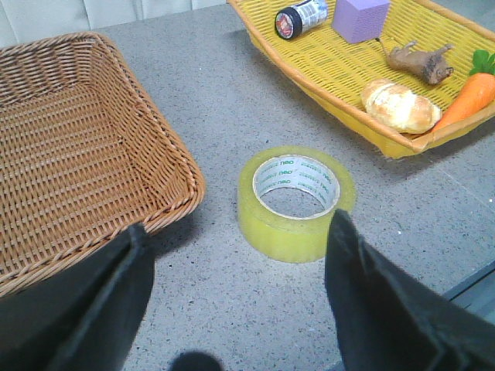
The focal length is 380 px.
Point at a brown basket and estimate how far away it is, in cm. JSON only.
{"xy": [95, 164], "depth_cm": 41.3}
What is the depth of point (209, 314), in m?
0.316
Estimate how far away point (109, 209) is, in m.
0.371
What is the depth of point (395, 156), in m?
0.409
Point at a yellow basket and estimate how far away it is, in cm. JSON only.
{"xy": [332, 69], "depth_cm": 57.4}
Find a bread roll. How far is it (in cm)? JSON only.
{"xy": [390, 102], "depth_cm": 43.3}
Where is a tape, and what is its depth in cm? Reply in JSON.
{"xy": [288, 239], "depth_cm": 32.5}
